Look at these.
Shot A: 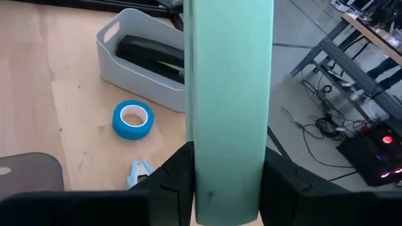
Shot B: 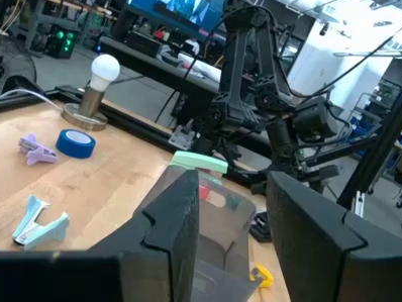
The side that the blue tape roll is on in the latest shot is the left.
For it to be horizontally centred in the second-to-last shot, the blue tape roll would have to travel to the right.
